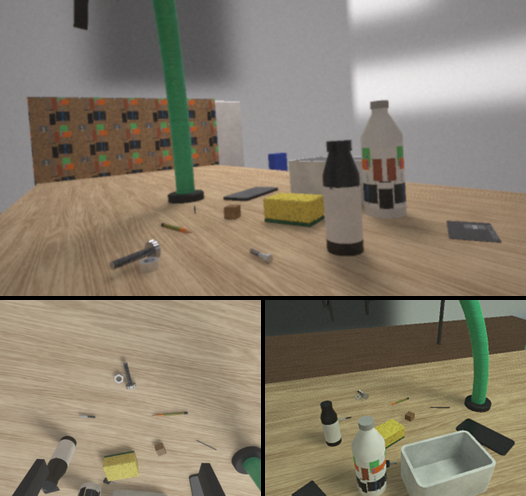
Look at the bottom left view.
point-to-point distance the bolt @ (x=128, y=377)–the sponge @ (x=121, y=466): 23.6 centimetres
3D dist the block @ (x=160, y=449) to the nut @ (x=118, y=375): 22.5 centimetres
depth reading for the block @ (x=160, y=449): 46.7 centimetres
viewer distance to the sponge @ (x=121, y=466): 46.7 centimetres
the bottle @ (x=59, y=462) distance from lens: 39.4 centimetres
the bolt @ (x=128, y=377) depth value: 38.7 centimetres
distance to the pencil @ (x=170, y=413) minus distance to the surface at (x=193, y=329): 7.9 centimetres
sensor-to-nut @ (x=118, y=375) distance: 39.1 centimetres
